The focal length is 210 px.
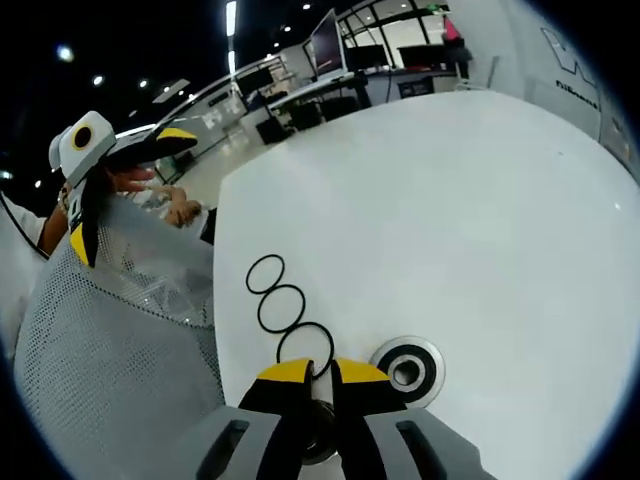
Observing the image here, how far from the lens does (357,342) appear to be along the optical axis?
126 mm

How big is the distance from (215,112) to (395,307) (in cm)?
598.9

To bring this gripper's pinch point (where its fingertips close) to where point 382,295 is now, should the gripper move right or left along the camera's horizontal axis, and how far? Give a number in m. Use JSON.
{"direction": "right", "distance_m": 0.038}

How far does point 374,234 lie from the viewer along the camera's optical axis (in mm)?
180

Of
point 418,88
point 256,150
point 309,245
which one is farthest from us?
point 256,150

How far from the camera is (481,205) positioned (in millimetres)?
158

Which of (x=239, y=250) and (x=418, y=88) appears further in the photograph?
(x=418, y=88)

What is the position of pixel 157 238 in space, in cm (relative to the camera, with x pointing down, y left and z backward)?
(-2.1, 20.9, -20.7)

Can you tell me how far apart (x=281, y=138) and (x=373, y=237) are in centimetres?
386.7

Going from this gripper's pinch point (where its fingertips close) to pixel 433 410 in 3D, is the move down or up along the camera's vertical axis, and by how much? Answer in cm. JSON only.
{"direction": "down", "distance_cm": 2.5}

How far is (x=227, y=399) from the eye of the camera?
0.12 metres

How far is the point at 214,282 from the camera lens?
213 mm

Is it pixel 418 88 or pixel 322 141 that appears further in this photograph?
pixel 418 88

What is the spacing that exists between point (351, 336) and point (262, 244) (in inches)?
5.60

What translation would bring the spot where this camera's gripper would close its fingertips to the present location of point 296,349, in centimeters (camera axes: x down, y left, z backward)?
(0.4, 2.2, -1.1)

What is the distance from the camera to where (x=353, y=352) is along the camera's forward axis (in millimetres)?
122

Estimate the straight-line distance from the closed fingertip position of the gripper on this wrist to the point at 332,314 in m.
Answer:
0.03

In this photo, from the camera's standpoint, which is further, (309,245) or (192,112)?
(192,112)

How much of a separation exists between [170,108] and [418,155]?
6279 millimetres

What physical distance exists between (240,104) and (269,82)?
7.164 ft

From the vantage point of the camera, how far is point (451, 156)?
0.22 m

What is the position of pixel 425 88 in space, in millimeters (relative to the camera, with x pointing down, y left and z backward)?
(-1616, -997, -1389)

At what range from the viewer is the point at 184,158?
4.17 meters

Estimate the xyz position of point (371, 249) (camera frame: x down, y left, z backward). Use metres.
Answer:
(-0.004, -0.040, -0.171)

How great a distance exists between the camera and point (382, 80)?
4.684 feet

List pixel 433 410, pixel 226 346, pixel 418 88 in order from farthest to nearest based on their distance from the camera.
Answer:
1. pixel 418 88
2. pixel 226 346
3. pixel 433 410

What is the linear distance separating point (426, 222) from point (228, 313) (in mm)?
197
